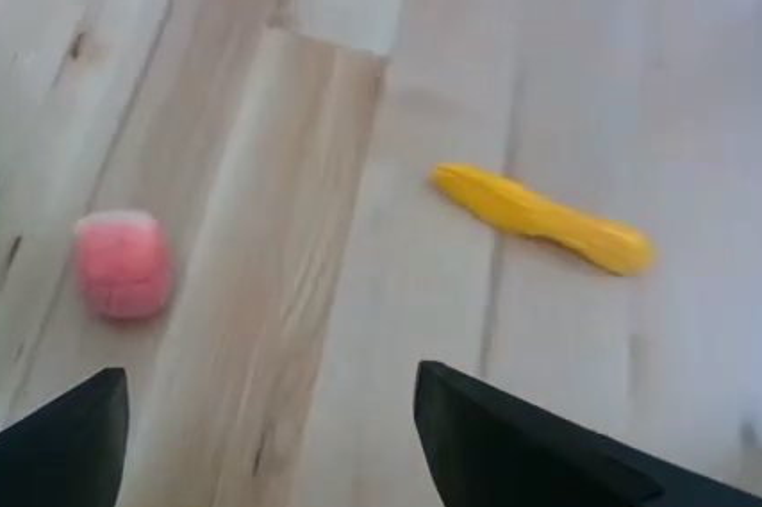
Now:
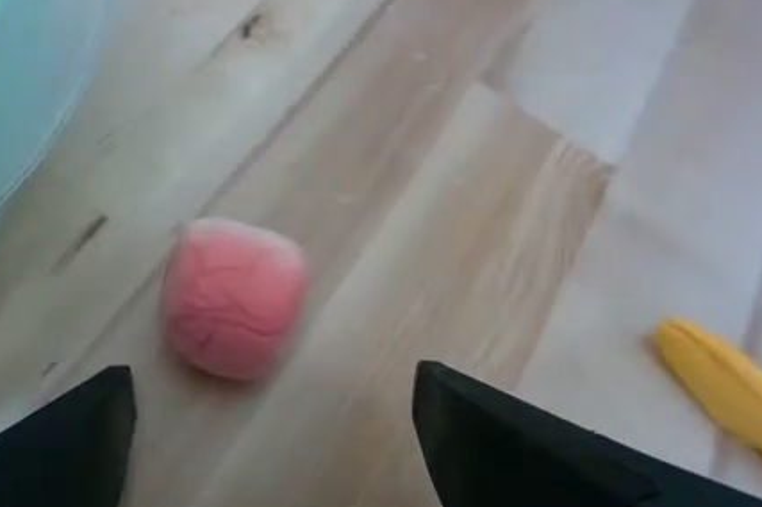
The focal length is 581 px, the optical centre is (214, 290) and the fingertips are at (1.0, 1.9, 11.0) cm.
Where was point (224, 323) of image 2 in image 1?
[117, 284]
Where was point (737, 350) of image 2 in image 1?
[494, 170]
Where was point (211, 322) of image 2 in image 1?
[107, 287]
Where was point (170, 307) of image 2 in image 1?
[82, 285]
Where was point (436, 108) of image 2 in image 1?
[238, 59]
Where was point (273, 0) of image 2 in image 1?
[89, 17]
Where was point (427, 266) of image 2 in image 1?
[260, 188]
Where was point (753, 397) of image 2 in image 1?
[506, 200]
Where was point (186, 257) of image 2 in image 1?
[79, 250]
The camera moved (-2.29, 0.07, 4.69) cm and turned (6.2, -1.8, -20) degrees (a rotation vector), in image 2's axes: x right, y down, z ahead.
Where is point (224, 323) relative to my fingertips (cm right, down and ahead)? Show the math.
Match in image 1: (117, 284)
Lens distortion: small
With the camera's turn undone = (117, 284) rotated by (-6.2, 1.8, 20) degrees = (132, 316)
Parallax in x = 132 - 224 = -92 px
Pixels from centre = 132 - 214 = -82 px
Depth = (focal length · move right - pixels from centre · move ahead) / parallax = (581 · (-2.29) - (-82) · 4.69) / (-92) = (-1330.49 - (-384.58)) / (-92) = -945.91 / (-92) = 10.3 cm
Right of the camera = (x - centre x) · depth / focal length = (224 - 214) · 10.3 / 581 = 0.2 cm
Down from the camera = (y - centre y) · depth / focal length = (323 - 290) · 10.3 / 581 = 0.6 cm
Offset = (right, down, depth) - fingertips = (0.2, 0.6, 10.3) - (1.0, 1.9, 11.0) = (-0.8, -1.3, -0.7) cm
Between the fingers? maybe
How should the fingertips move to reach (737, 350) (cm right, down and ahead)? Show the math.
Match in image 1: (494, 170)
Lens distortion: small
With the camera's turn undone = (494, 170) rotated by (-6.2, 1.8, 20) degrees = (528, 338)
Parallax in x = 528 - 737 = -209 px
Pixels from centre = 528 - 214 = 314 px
Depth = (focal length · move right - pixels from centre · move ahead) / parallax = (581 · (-2.29) - 314 · 4.69) / (-209) = (-1330.49 - 1472.66) / (-209) = -2803.15 / (-209) = 13.4 cm
Right of the camera ≈ 12.3 cm
Down from the camera ≈ 1.4 cm
Offset = (right, down, depth) - fingertips = (12.3, 1.4, 13.4) - (1.0, 1.9, 11.0) = (11.3, -0.5, 2.4) cm
Between the fingers? no
